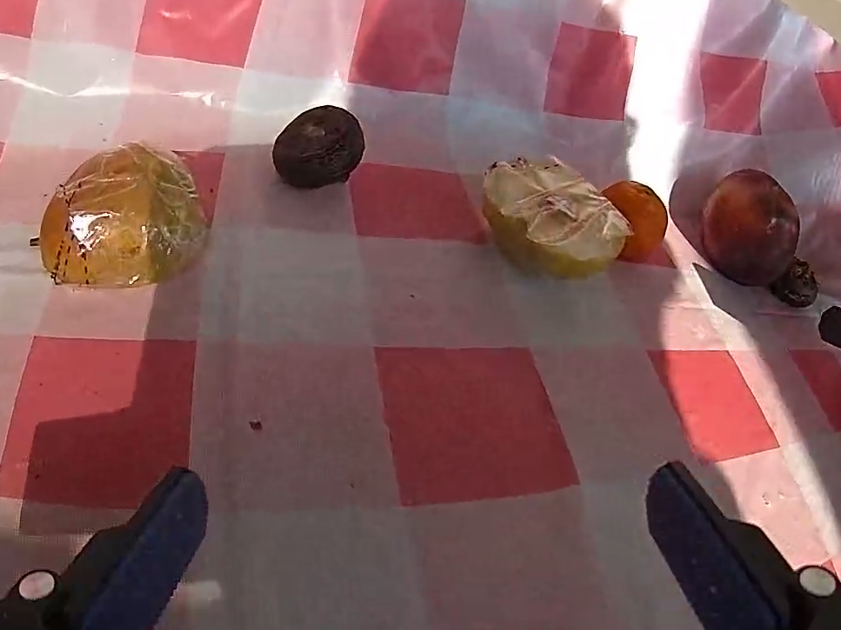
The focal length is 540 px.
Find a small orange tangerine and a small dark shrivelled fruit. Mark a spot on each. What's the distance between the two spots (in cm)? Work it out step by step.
Small orange tangerine: at (641, 206), depth ≈ 23.3 cm
Small dark shrivelled fruit: at (317, 151), depth ≈ 20.2 cm
Gap in the image plane ≈ 14.4 cm
Depth gap = 23.3 − 20.2 = 3.1 cm
Distance = √(gap in the image plane² + depth gap²) = √(14.4² + 3.1²) = 14.7 cm
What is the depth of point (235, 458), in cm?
13.3
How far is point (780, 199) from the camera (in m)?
0.25
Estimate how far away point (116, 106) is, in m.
0.21
